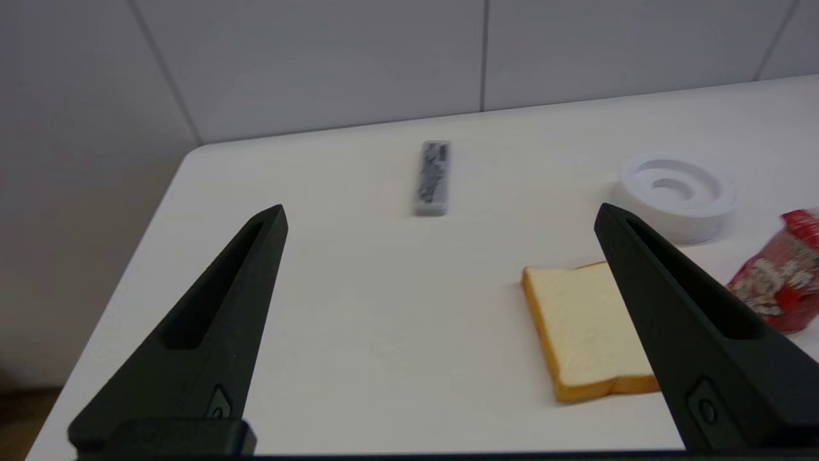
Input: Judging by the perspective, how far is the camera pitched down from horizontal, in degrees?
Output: about 43°
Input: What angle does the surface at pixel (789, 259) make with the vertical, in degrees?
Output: about 6°
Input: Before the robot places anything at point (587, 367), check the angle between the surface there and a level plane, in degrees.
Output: about 1°
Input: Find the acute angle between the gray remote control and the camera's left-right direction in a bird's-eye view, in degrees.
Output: about 83°
